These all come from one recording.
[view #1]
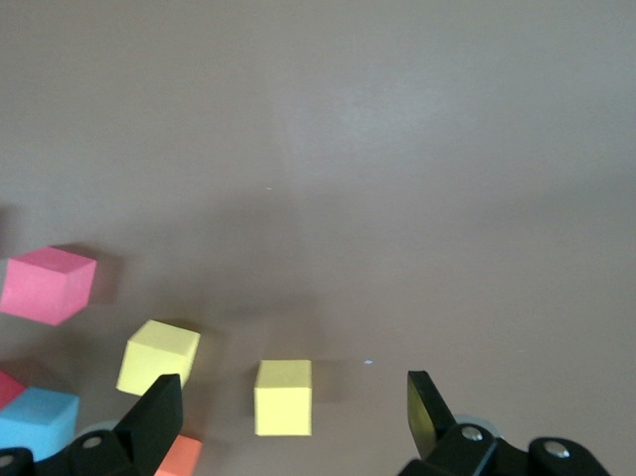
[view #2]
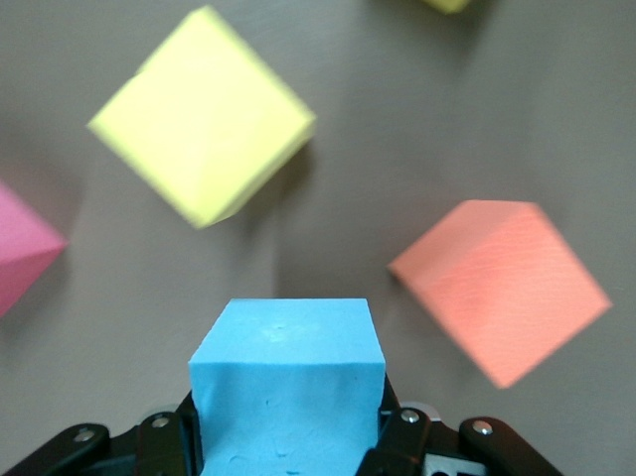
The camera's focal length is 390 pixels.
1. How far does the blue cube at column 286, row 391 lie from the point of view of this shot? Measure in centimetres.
11.8
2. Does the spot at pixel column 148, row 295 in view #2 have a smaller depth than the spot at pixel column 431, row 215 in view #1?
yes
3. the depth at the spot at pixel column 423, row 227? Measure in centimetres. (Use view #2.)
22.0
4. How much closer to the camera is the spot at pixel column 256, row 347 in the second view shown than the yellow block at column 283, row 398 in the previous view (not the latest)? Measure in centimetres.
30.2
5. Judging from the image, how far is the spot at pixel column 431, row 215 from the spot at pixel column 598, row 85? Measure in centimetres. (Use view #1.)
23.5
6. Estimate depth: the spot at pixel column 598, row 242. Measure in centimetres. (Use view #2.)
22.5
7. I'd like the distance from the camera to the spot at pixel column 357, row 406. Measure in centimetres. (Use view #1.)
49.7
